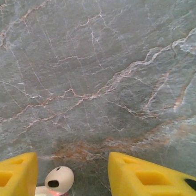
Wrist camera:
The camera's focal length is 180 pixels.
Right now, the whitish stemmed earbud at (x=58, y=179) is 1.2 centimetres from the gripper tips.
